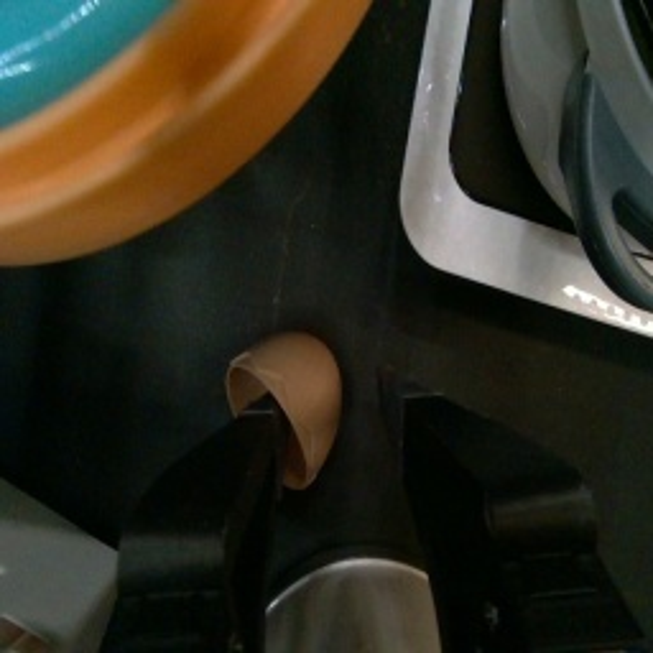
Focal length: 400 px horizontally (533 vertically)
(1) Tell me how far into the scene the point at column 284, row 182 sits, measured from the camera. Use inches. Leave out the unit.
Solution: 5.8
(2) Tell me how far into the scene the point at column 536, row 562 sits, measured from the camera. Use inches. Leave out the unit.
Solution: 2.8
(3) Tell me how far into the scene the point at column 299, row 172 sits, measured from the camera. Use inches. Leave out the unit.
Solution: 5.8
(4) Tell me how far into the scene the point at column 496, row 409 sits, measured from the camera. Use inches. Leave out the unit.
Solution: 6.0
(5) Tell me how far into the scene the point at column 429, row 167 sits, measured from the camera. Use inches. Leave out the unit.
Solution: 5.4
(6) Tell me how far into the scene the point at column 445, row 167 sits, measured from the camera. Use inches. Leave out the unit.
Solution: 5.4
